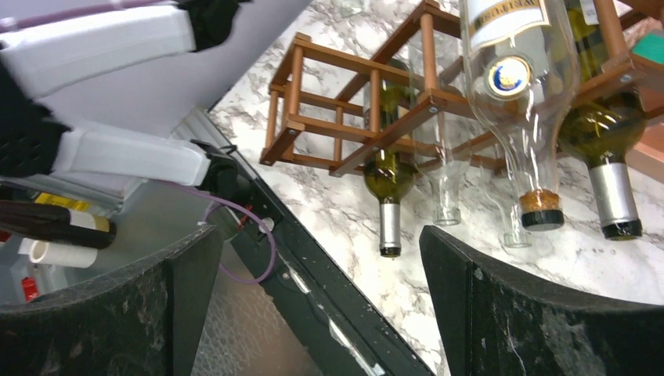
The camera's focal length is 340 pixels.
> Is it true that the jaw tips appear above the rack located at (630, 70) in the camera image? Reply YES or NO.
NO
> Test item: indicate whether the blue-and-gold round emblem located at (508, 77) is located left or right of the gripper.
right
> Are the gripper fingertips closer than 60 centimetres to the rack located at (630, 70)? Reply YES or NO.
YES
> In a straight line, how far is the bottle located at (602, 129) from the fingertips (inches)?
approximately 12.6 inches
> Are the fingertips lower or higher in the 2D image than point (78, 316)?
higher
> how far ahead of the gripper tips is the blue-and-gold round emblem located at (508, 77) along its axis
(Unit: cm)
approximately 15.7 centimetres
